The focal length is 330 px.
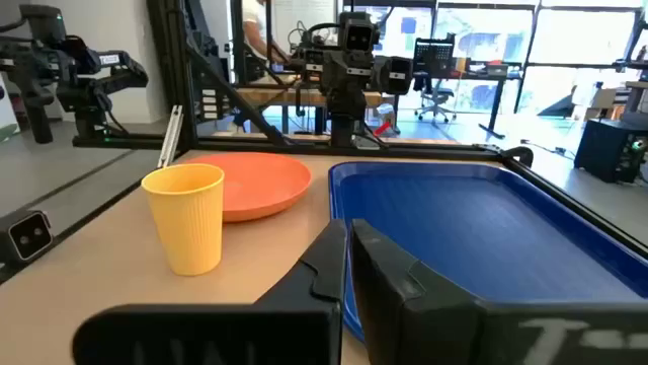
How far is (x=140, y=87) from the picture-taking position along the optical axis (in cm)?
96.5

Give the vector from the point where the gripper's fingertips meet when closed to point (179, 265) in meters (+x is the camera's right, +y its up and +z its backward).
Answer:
(-0.172, -0.074, -0.258)

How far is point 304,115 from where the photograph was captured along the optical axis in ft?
6.924

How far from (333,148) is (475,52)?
4.430m

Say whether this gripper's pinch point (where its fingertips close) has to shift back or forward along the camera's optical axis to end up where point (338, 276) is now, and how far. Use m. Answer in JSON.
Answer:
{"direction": "back", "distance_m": 0.041}

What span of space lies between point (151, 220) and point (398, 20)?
4581 millimetres

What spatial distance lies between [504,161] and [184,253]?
2.382 feet

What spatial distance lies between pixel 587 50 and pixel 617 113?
1.155 m

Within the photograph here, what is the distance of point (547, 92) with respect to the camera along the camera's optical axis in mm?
4502

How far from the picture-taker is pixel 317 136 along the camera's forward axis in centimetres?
87.9

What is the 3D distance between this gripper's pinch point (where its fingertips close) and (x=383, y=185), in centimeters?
52.1

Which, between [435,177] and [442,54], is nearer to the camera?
[435,177]

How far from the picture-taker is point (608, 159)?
10.604 feet

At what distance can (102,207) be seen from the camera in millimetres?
523

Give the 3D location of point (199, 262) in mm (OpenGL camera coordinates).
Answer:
(-140, -89, -370)

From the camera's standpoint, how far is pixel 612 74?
4.206m

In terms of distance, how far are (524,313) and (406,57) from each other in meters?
0.610

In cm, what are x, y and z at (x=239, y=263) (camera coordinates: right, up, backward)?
(-10.2, -9.7, -39.6)

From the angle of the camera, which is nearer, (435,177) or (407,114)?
(435,177)

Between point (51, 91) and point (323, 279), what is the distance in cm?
81.4

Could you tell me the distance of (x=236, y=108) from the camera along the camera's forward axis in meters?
0.812

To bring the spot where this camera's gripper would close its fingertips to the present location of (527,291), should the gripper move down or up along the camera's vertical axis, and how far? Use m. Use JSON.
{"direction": "down", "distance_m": 0.103}

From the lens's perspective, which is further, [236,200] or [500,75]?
[500,75]

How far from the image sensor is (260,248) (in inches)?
16.54

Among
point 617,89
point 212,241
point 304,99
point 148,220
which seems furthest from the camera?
point 617,89

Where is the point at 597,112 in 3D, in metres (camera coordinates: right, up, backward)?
(3.158, 0.815, -3.733)

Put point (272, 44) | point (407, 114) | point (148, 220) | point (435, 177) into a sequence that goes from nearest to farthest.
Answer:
point (148, 220) → point (435, 177) → point (272, 44) → point (407, 114)
